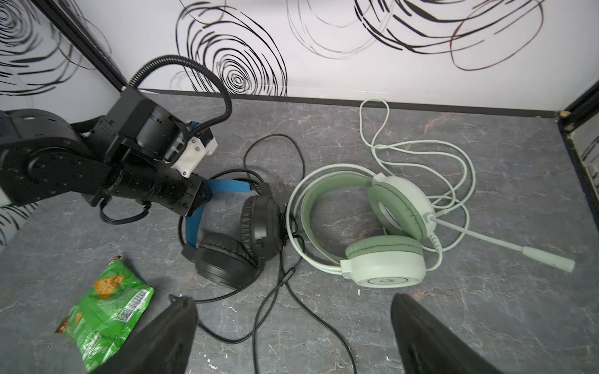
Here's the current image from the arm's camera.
<question>Which way does the green snack bag at (106, 310) travel if it's shoved inward, toward the photo's middle, left or right?
Options: right | left</question>
<answer>right</answer>
<question>If you push the green snack bag at (106, 310) toward the centre of the photo, on which side of it are you, right or left?
Options: left | right</question>
<answer>left</answer>
<question>If we keep only the pixel columns to the left of the black headphones at (226, 259)'s center, is the mint green headphones at (382, 265)'s center kept?
Options: no | yes</question>
<answer>no</answer>
